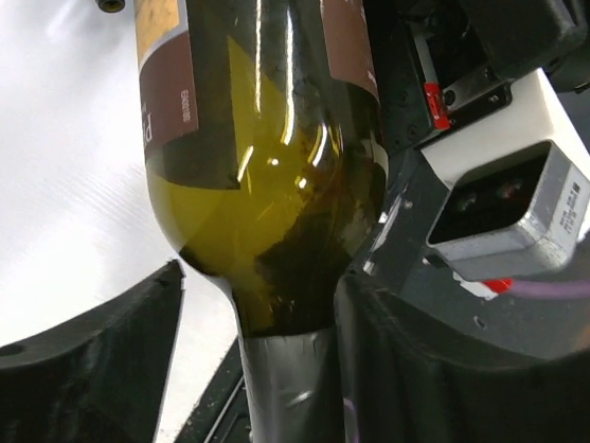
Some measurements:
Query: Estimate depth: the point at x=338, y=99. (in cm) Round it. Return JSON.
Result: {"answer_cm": 11}
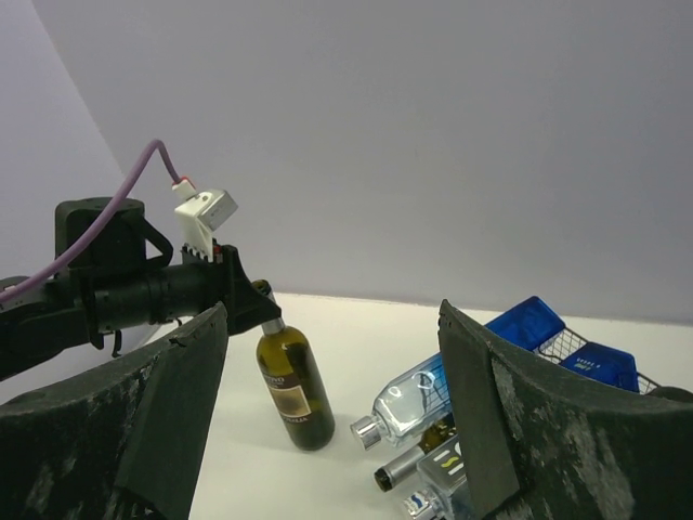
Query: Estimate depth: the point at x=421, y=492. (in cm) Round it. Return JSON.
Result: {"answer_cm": 42}
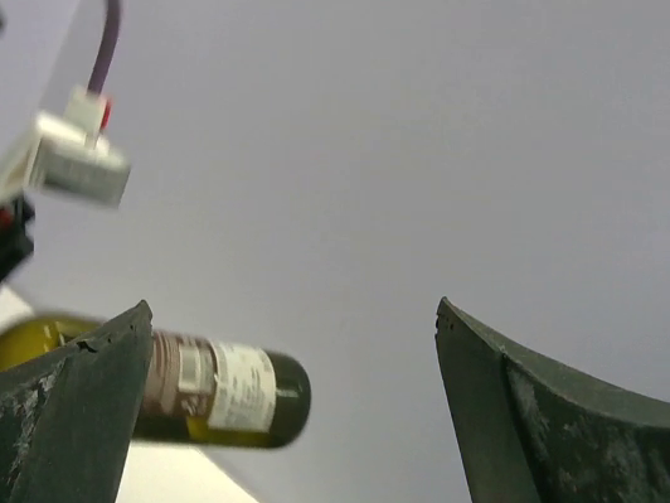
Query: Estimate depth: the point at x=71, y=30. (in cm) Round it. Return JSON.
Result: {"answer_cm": 81}
